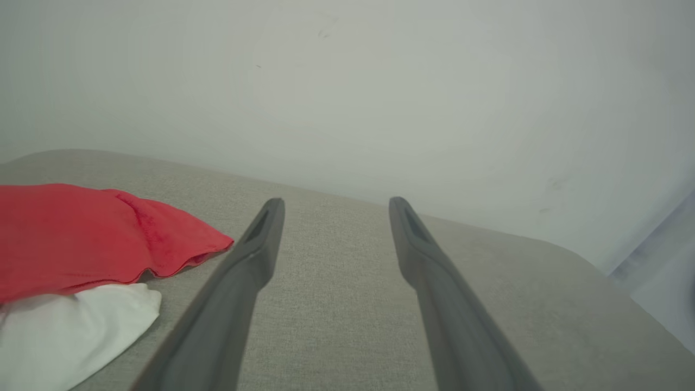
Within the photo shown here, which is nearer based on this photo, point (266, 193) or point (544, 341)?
point (544, 341)

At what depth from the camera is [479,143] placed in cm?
65.5

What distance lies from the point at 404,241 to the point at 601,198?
104.4 cm

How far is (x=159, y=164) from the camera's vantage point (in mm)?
426

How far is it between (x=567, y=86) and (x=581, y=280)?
1.448 feet

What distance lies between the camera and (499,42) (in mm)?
551

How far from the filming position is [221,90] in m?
0.538

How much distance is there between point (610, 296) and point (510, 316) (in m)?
0.324

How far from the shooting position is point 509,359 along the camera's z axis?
0.051 m

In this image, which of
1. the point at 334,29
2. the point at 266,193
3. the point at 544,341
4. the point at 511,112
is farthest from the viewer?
the point at 511,112

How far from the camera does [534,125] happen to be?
649mm

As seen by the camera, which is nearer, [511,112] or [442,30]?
[442,30]

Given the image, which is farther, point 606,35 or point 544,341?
point 606,35

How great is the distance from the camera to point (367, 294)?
29.6 centimetres

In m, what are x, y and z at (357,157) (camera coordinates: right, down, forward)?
(0.028, -0.071, 0.636)

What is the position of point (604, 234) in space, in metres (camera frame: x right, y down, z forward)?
(0.881, 0.161, 0.868)

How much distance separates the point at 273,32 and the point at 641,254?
144.5 centimetres

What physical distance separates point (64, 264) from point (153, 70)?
0.449 meters

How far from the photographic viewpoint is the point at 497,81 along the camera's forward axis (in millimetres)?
589

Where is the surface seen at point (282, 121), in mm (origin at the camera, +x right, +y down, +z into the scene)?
(-136, -142, 579)

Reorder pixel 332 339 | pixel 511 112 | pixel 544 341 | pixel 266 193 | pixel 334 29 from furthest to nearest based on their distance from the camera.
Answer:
1. pixel 511 112
2. pixel 334 29
3. pixel 266 193
4. pixel 544 341
5. pixel 332 339

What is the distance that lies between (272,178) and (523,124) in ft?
2.054

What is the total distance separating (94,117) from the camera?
0.533 m
